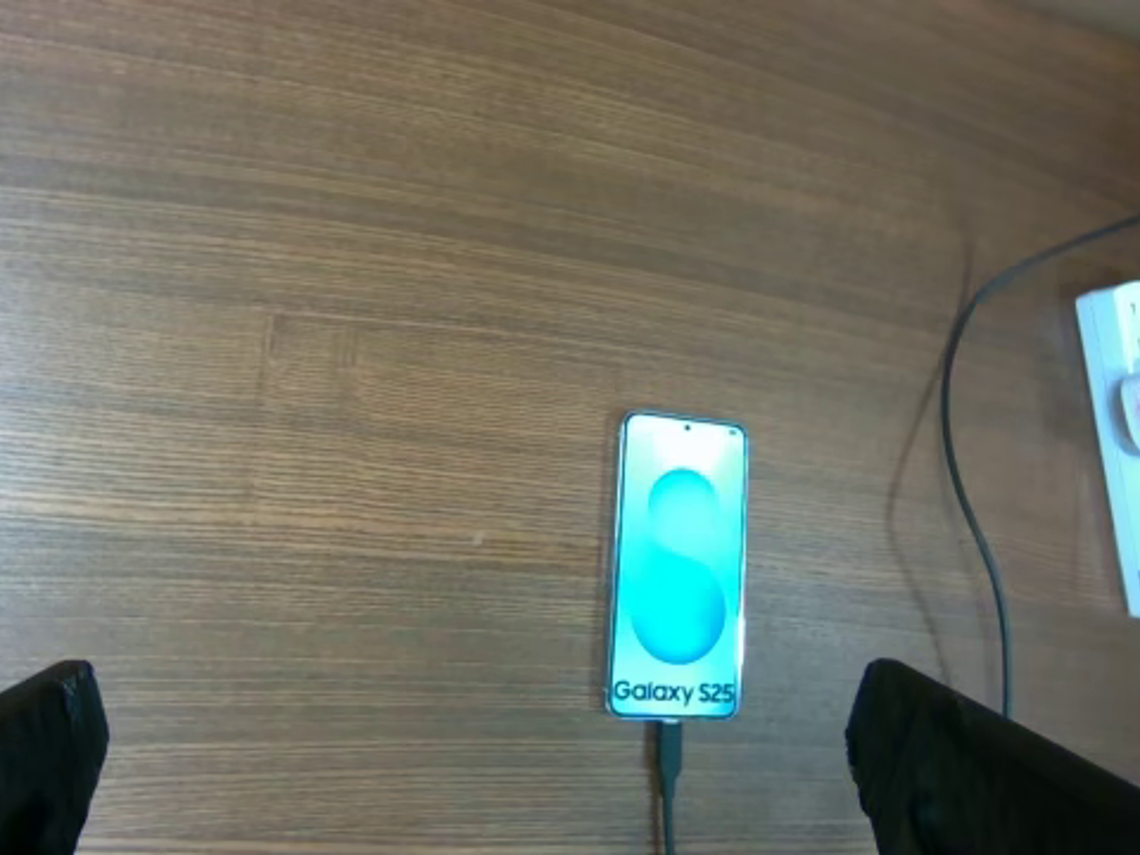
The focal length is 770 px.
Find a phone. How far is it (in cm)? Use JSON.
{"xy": [680, 509], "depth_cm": 38.0}
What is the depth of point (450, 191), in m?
0.376
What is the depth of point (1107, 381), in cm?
47.1
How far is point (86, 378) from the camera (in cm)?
31.9
